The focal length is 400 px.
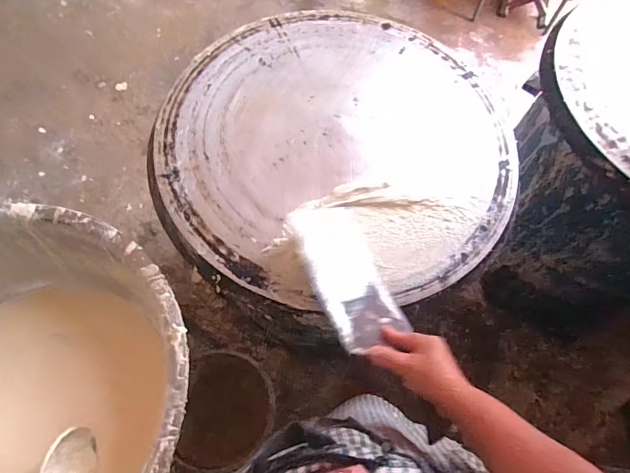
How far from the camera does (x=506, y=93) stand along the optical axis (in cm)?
167.6

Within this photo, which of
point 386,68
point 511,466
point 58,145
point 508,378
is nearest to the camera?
point 511,466

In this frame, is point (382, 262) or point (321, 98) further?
point (321, 98)

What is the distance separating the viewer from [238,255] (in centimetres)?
60.7

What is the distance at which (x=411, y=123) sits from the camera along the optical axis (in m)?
0.709

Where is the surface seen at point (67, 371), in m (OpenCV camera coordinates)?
(-0.452, 0.246, 0.732)

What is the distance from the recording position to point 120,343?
2.422ft

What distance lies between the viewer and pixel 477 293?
1.270 metres

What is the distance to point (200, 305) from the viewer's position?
1.282 meters

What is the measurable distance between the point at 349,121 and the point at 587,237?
2.035 feet

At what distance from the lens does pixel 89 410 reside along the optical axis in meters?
0.711

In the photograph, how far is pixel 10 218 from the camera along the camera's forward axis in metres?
0.648

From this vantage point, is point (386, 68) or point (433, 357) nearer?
point (433, 357)

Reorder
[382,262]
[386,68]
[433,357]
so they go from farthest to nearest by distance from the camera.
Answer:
[386,68] > [382,262] > [433,357]

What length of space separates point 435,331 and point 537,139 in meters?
0.675

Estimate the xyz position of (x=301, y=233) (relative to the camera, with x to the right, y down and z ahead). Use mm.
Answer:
(-21, -4, 593)

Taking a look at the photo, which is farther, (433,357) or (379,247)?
(379,247)

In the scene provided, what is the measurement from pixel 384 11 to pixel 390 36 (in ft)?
4.462

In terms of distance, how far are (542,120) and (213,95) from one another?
0.717 m

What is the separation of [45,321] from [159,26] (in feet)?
4.974

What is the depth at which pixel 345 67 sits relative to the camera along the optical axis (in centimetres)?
76.2

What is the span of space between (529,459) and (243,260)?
16.66 inches

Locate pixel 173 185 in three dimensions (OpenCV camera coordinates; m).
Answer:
(-0.229, -0.083, 0.647)
